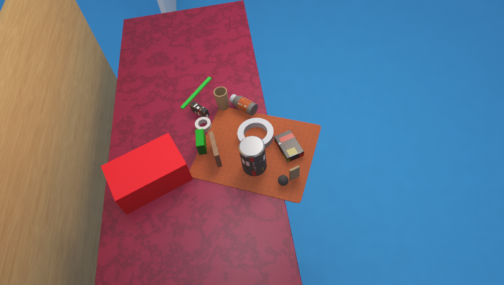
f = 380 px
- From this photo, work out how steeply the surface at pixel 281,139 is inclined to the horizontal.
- Around 0 deg.
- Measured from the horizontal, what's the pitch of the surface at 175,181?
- Around 90 deg.
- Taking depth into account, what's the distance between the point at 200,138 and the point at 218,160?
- Around 9.6 cm.
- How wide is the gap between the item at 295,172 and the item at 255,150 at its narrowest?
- Around 7.6 cm.
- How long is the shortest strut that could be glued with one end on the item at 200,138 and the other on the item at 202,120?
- Around 2.1 cm.
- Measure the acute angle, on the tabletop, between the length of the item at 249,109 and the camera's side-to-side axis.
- Around 38 deg.
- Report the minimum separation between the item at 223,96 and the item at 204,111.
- Around 3.7 cm.
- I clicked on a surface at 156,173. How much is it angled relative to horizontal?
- Around 0 deg.
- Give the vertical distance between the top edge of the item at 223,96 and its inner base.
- Around 6.7 cm.
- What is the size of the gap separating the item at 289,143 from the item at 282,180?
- Around 5.5 cm.
